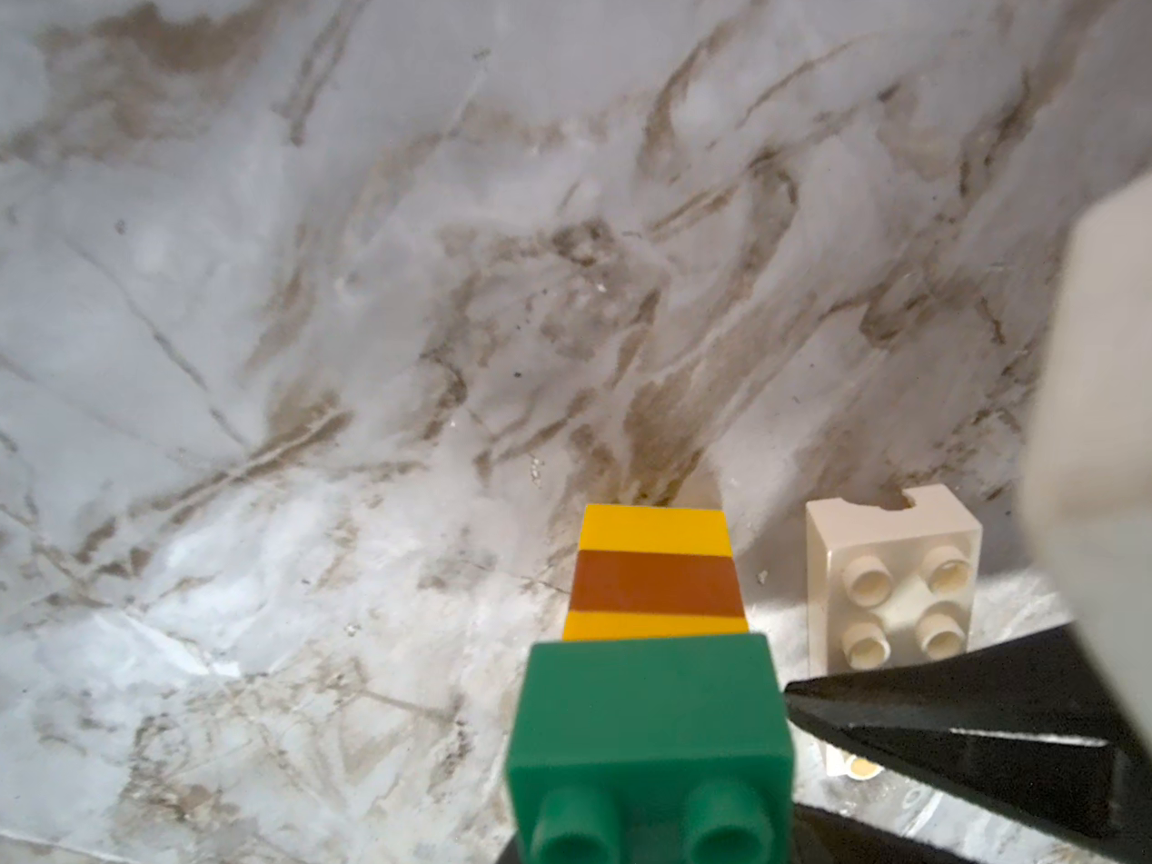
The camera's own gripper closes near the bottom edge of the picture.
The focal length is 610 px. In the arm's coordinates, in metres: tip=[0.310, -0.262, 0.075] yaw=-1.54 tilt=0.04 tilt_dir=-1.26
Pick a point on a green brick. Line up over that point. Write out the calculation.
Green brick: at (650, 751)
Going straight down, the gripper lands at: (667, 857)
Gap right in the image ≈ -0.003 m
Gap up in the image ≈ 0.035 m
Image right, in the arm's axes = (cos(yaw), sin(yaw)) = (cos(-1.54), sin(-1.54)) = (0.031, -1.000)
Image up, in the arm's axes = (-sin(yaw), cos(yaw)) = (1.000, 0.031)
Move = gap right × image right + gap up × image up = -0.003 × (0.031, -1.000) + 0.035 × (1.000, 0.031) = (0.035, 0.004) m
Target = tip + move = (0.310, -0.262) + (0.035, 0.004) = (0.345, -0.258) m
Distance to move = √(0.035² + 0.004²) = 0.035 m
Lined up to begin with (within 0.02 m)? 0.035 ≥ 0.02, so no
